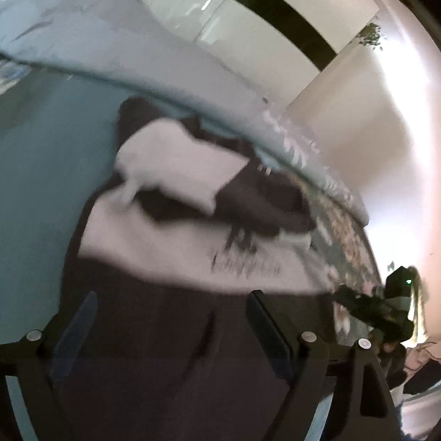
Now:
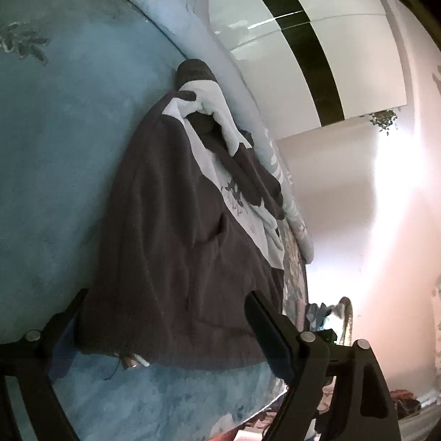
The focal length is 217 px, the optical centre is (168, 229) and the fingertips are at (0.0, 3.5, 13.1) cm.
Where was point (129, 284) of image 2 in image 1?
out of view
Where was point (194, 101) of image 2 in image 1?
[125, 185]
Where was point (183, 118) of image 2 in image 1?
[123, 217]
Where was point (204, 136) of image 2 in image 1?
[166, 211]
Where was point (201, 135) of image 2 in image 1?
[162, 212]
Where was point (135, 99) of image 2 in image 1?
[59, 227]
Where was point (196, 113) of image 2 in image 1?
[139, 193]
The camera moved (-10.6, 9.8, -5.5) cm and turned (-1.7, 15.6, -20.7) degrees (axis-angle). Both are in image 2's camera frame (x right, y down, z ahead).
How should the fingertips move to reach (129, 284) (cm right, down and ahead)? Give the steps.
Match in image 1: out of view, so can't triangulate
Depth by eye ≈ 10.5 cm
Right of the camera = (x − centre x) × depth / focal length = (129 − 168) × 10.5 / 217 = -1.9 cm
Down from the camera = (y − centre y) × depth / focal length = (284 − 229) × 10.5 / 217 = 2.7 cm
From the fingertips = (right, down, depth) − fingertips = (-1.9, 2.7, 10.5) − (0.0, 3.5, 13.1) = (-1.9, -0.8, -2.6) cm
Would the fingertips close on that exact spot? maybe
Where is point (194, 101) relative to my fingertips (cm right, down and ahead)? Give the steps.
Match in image 1: (125, 185)
Lens distortion: significant, but it mostly cancels in the depth
Corrected for the turn = (125, 185) rotated by (1.7, -15.6, 20.7) degrees = (81, 149)
Disparity in x = 81 − 194 = -113 px
Pixels from centre = 81 − 168 = -87 px
Depth = (focal length × move right − pixels from centre × move ahead) / disparity = (217 × (-10.6) − (-87) × (-5.5)) / (-113) = (-2300.2 − 478.5) / (-113) = -2778.7 / (-113) = 24.6 cm
Right of the camera ≈ 3.4 cm
Down from the camera ≈ -16.8 cm
From the fingertips = (right, down, depth) − fingertips = (3.4, -16.8, 24.6) − (0.0, 3.5, 13.1) = (3.4, -20.3, 11.5) cm
Would the fingertips close on that exact spot? no
